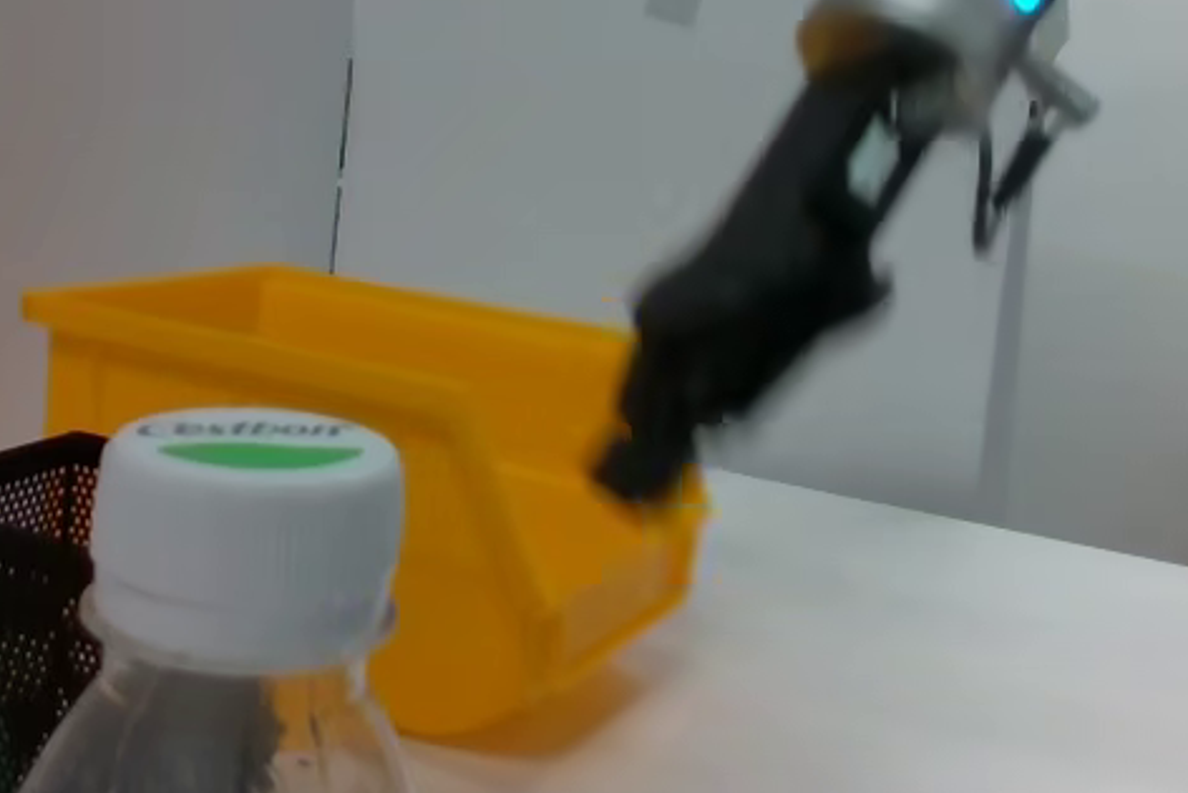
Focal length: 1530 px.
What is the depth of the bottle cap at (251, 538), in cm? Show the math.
Actual size ≈ 3.1 cm
Edges: (93, 521), (396, 555)
Size in pixels = √((396 - 93)² + (555 - 521)²) = 305 px
Depth = focal length × actual size / size in pixels = 1530 × 3.1 / 305 = 15.6 cm
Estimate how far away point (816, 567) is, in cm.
71.7
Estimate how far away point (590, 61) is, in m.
0.892
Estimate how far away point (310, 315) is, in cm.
63.9
